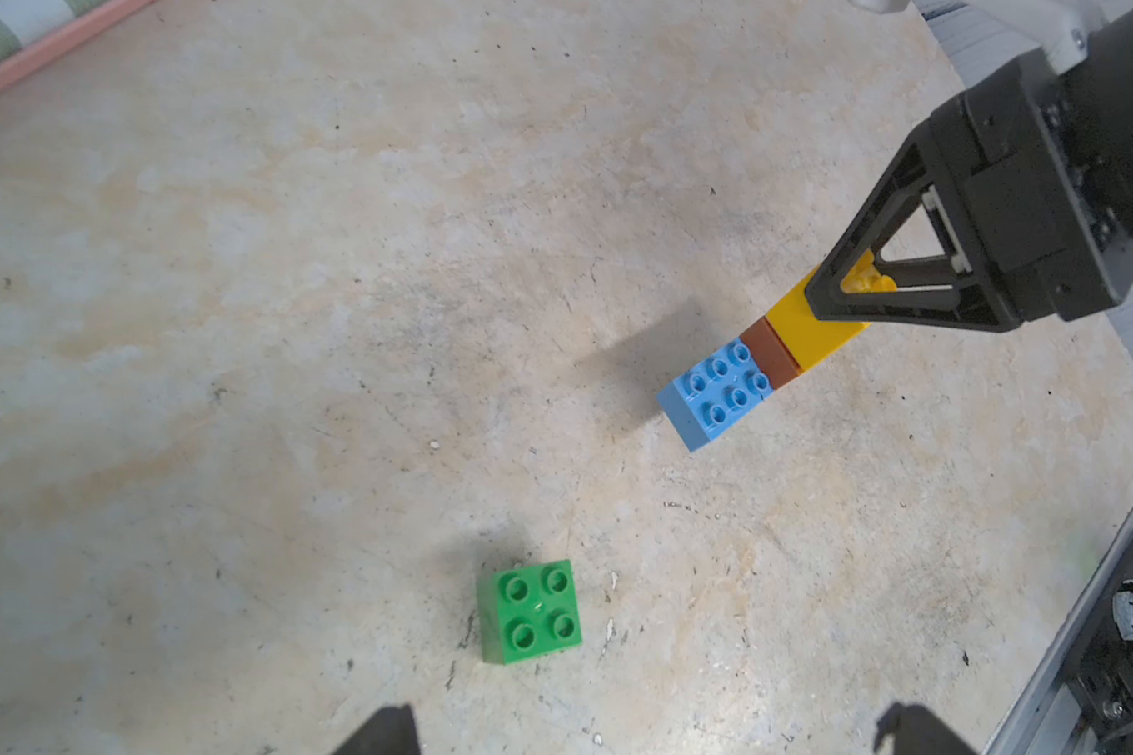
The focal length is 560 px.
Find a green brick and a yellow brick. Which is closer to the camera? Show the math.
Green brick: pixel (525, 599), depth ≈ 20.9 cm
Yellow brick: pixel (813, 339), depth ≈ 25.8 cm
Comparison: 20.9 < 25.8
Closer: green brick
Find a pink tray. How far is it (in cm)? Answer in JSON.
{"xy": [80, 30], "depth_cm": 23.1}
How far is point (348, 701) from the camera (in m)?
0.21
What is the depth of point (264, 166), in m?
0.26
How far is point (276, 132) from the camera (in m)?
0.27
